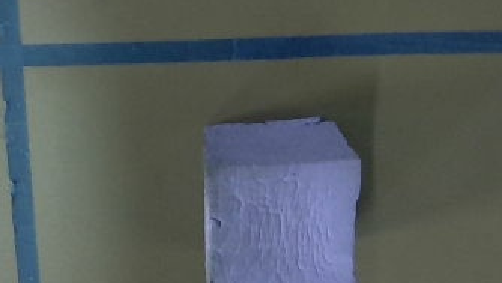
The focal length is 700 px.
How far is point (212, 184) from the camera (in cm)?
25.3
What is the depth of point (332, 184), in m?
0.254
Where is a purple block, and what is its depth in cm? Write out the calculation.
Location: (281, 176)
Endpoints: (206, 217), (353, 217)
Size in pixels = 353 - 206 = 147 px
Actual size: about 5.4 cm
Depth = focal length * actual size / size in pixels = 700 * 5.4 / 147 = 25.7 cm
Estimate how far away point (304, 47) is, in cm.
30.3
